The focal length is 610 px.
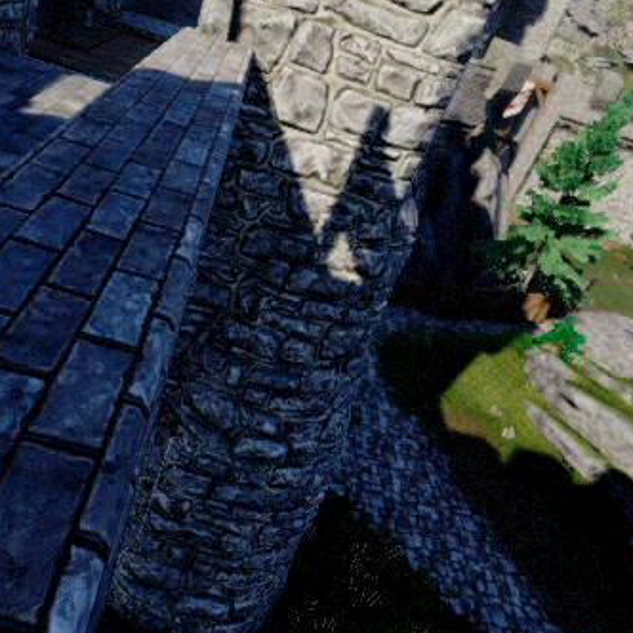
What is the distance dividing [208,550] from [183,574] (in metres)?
1.03

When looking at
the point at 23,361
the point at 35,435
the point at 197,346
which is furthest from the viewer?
the point at 197,346

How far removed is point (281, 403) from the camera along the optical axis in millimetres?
10270

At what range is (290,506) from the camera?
11.5m

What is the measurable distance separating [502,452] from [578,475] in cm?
249

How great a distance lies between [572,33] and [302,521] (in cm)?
8318

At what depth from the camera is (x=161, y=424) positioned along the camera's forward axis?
8.89 m

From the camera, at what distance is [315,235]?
9.12 meters

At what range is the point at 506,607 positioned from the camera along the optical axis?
16591mm

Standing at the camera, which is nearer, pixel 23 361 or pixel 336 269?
pixel 23 361

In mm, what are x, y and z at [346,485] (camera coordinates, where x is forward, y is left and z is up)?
(18007, -675, -4772)

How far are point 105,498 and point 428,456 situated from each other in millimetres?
19842

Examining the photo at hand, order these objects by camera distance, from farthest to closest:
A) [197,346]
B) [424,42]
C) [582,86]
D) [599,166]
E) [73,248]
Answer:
1. [582,86]
2. [599,166]
3. [197,346]
4. [424,42]
5. [73,248]

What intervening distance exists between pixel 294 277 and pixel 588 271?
1618 inches

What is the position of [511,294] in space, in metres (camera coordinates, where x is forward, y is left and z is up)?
(29.57, -8.62, 1.10)

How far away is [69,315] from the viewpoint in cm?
192

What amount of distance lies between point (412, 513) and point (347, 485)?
1918mm

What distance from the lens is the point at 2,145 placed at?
5.18 m

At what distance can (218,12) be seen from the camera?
734cm

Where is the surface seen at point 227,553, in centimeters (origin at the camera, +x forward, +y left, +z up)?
(1167, 177, -447)

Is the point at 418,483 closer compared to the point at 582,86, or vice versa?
the point at 418,483

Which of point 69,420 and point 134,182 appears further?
point 134,182

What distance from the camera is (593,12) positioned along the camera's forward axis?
77.9 metres
